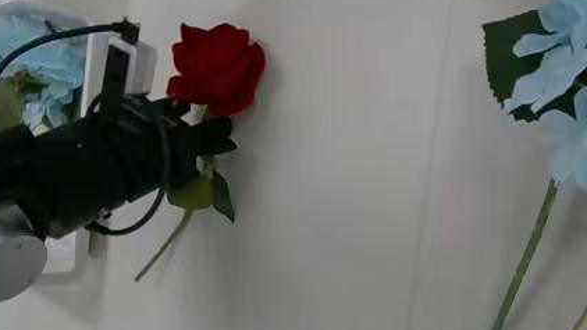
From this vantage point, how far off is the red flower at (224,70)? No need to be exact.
around 0.51 m
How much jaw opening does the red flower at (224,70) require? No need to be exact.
around 0.09 m
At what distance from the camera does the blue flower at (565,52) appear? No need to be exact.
around 0.26 m
